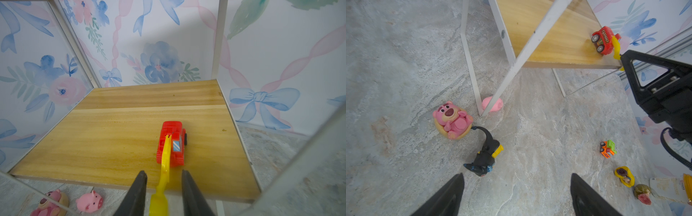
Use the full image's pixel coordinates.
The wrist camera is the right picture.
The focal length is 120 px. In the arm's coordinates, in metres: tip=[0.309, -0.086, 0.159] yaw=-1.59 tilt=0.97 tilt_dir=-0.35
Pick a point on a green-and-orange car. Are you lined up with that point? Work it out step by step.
Green-and-orange car: at (608, 149)
Spot straight below the gripper: (482, 175)
Gap right in the image ≈ 0.389 m
Gap up in the image ≈ 0.061 m
Image right, in the arm's axes = (cos(yaw), sin(yaw)) = (cos(-1.59), sin(-1.59)) = (-0.019, -1.000)
Image up, in the arm's axes = (-sin(yaw), cos(yaw)) = (1.000, -0.019)
Move = gap right × image right + gap up × image up = 0.389 × (-0.019, -1.000) + 0.061 × (1.000, -0.019) = (0.054, -0.390) m
Target = tip + move = (0.309, -0.086) + (0.054, -0.390) = (0.363, -0.476) m
Length of the move = √(0.054² + (-0.390)²) = 0.394 m
Lined up (within 0.02 m)? 0.394 ≥ 0.02, so no
